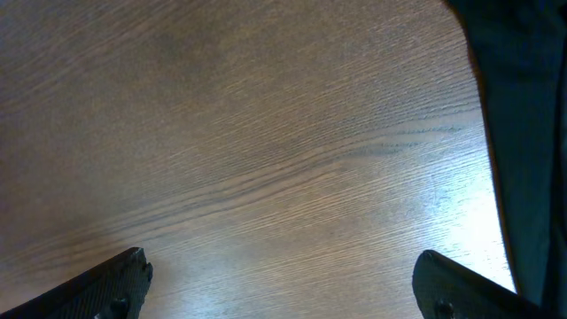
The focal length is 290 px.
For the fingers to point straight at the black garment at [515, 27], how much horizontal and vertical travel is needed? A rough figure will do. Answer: 16 centimetres right, 7 centimetres up
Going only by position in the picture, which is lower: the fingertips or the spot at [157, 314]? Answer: The spot at [157, 314]
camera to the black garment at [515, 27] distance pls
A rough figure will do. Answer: Around 20 centimetres
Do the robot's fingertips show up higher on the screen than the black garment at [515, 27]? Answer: No
